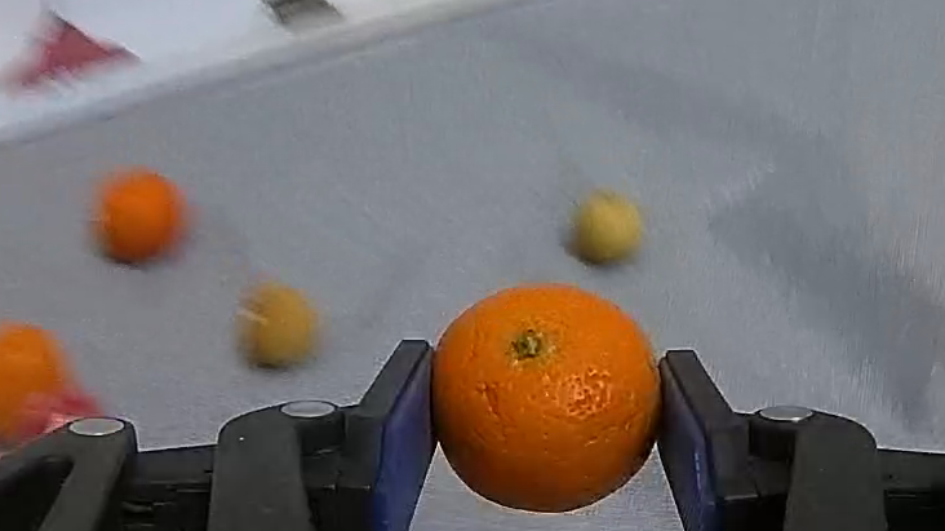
Width-wise, the orange @ [541, 380] comes in at 2.9cm.
